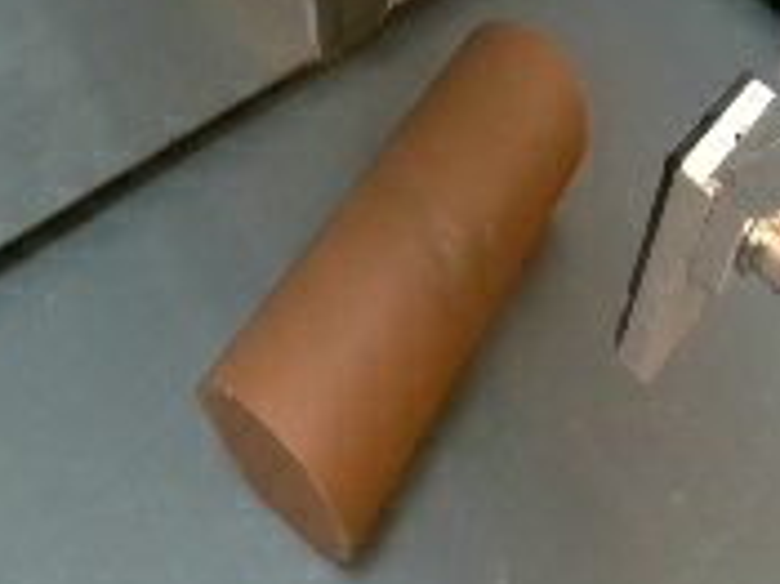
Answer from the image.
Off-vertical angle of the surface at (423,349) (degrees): 34°
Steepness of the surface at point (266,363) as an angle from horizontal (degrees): 8°
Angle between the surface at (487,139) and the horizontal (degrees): 16°
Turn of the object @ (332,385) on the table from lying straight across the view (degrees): 52°
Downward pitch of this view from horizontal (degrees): 52°
